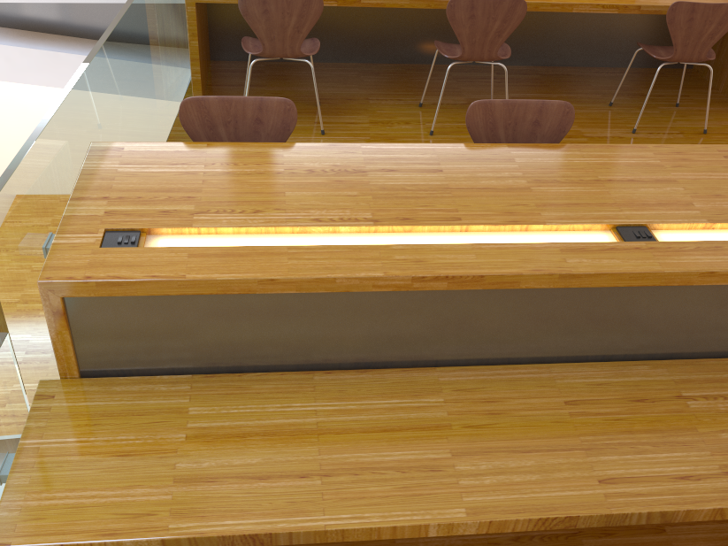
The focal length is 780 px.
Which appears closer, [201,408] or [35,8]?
[201,408]

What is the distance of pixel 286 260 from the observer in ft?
6.62

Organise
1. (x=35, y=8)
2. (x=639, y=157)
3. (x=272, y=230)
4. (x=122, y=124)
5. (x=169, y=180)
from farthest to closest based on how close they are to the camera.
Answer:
(x=35, y=8)
(x=122, y=124)
(x=639, y=157)
(x=169, y=180)
(x=272, y=230)

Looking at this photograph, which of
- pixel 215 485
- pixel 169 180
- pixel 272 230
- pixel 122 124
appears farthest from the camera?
pixel 122 124

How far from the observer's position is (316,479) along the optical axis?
6.01 ft

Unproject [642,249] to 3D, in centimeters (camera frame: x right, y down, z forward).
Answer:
(76, -6, 215)

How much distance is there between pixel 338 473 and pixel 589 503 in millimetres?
593

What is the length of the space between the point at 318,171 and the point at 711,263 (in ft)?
3.80

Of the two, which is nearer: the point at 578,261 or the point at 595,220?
the point at 578,261

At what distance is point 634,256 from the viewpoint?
6.96 ft

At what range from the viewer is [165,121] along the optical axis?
3.83 meters

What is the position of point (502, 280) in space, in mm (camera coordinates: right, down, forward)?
(360, 19, 2030)

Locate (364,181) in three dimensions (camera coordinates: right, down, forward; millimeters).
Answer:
(0, -275, 2382)

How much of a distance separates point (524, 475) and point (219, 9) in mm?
3617

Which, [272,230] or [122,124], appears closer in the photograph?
[272,230]

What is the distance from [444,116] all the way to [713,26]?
1.41 m

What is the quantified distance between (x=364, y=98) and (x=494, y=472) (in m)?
2.96

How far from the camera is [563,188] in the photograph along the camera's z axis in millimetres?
2419

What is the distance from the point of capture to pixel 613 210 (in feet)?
7.62

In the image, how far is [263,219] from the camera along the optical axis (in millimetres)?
2176

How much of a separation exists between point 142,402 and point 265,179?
0.76 meters

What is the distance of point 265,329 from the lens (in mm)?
2059

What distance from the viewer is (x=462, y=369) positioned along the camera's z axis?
2177 mm
